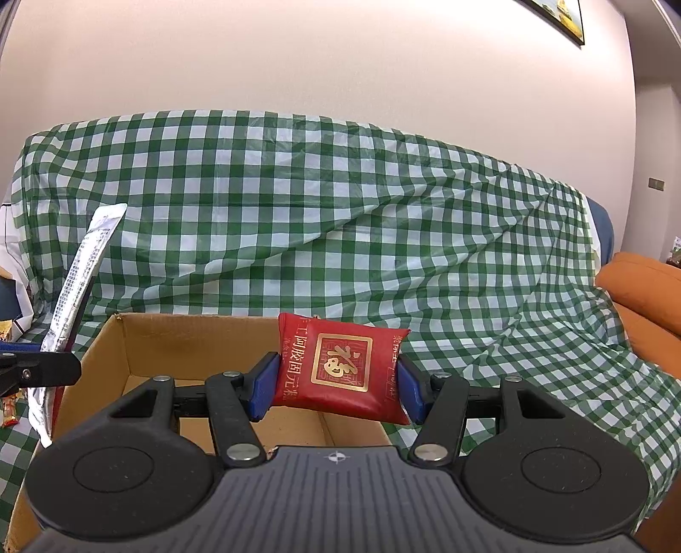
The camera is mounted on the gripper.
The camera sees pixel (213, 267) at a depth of 0.565 m.
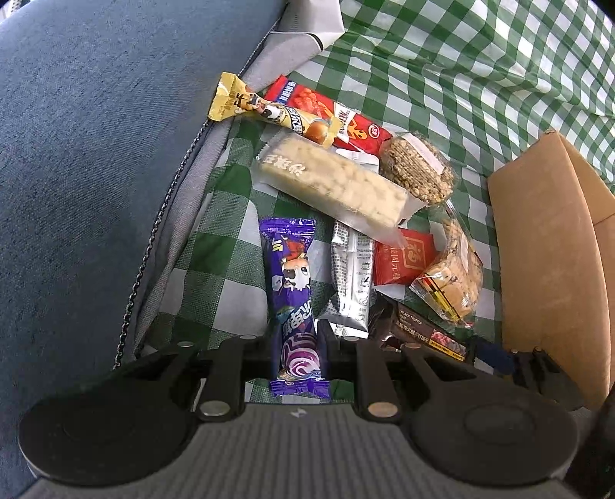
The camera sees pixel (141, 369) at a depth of 0.070 m.
